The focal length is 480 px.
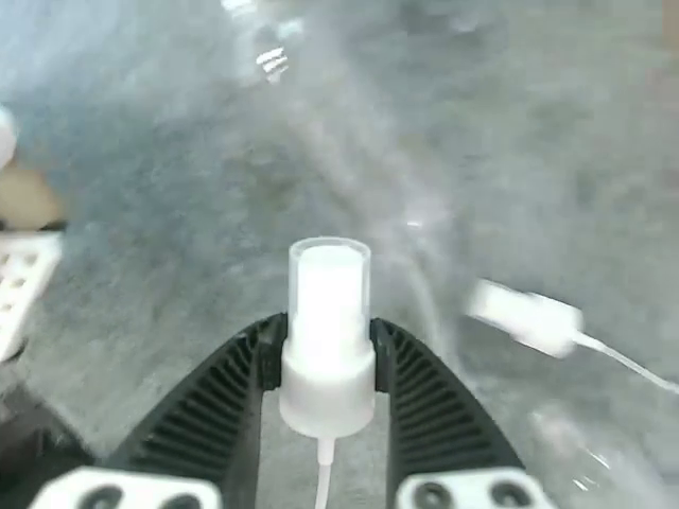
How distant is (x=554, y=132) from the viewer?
189 mm

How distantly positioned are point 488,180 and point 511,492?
0.139 m

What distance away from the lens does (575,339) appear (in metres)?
0.211

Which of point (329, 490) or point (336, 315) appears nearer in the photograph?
point (336, 315)

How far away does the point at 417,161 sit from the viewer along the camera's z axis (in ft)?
0.624

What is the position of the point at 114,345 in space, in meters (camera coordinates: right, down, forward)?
(-0.100, 0.038, 0.204)

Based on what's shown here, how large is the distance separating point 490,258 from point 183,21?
150 mm

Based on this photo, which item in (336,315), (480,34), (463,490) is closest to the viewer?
(463,490)

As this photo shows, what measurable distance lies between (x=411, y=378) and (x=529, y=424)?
0.139 m

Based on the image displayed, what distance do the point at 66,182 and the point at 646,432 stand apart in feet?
0.901

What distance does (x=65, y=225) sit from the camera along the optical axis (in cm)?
19.1

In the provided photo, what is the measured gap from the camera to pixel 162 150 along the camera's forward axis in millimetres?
186

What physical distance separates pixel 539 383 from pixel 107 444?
0.196 m

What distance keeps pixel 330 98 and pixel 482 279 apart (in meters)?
0.097

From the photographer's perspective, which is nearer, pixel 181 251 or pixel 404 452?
pixel 404 452

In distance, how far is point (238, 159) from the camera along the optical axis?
18.8cm

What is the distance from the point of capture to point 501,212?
0.196m

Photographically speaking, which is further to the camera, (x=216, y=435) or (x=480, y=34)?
(x=480, y=34)

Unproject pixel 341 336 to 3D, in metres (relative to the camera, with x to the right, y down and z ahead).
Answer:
(-0.002, 0.020, 0.117)

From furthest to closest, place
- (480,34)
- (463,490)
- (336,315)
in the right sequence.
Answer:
(480,34), (336,315), (463,490)

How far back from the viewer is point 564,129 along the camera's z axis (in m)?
0.189

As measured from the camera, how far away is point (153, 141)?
7.30 inches

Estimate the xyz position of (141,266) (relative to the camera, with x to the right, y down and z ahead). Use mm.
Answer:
(-85, 5, 197)
